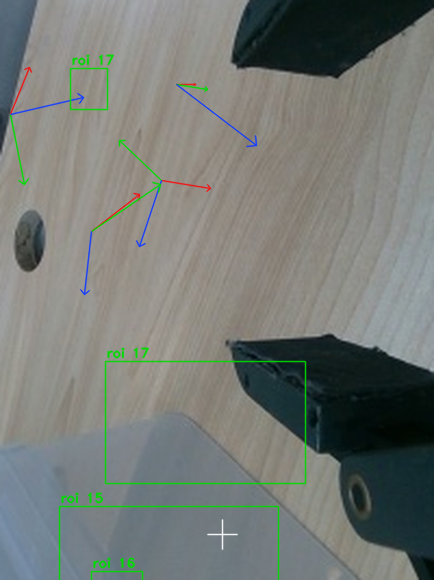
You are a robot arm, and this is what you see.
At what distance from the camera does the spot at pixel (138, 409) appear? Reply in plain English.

The spot at pixel (138, 409) sits about 29.6 cm away.

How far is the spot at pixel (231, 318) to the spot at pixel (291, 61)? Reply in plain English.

Somewhere around 16.5 cm.

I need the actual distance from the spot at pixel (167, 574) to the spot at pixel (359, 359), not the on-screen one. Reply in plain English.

Estimated: 13.2 cm.

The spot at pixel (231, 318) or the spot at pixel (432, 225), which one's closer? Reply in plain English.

The closer one is the spot at pixel (432, 225).

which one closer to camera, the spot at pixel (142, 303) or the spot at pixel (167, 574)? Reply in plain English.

The spot at pixel (167, 574) is nearer.

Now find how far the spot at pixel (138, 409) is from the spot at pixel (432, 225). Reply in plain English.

Somewhere around 20.1 cm.

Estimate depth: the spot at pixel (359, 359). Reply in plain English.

I'd estimate 8.5 cm.

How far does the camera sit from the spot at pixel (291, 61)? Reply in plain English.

9.2 cm from the camera.

